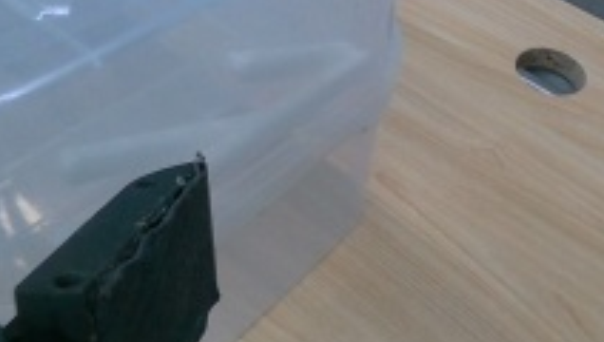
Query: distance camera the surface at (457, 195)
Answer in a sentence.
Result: From the viewpoint of this photo, the surface at (457, 195) is 34.0 cm away.
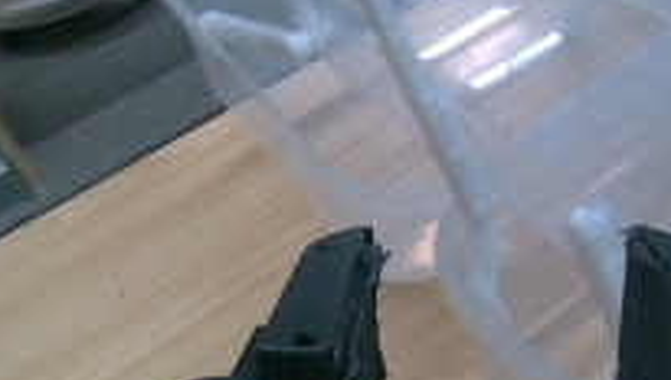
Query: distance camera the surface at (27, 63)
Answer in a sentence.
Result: From the viewpoint of this photo, the surface at (27, 63) is 179.8 cm away.
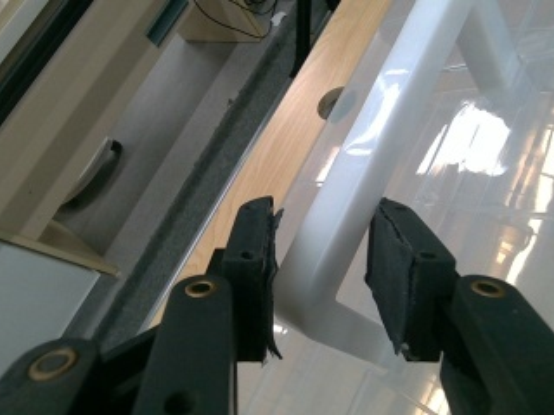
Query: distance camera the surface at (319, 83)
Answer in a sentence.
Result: From the viewpoint of this photo, the surface at (319, 83) is 48.6 cm away.
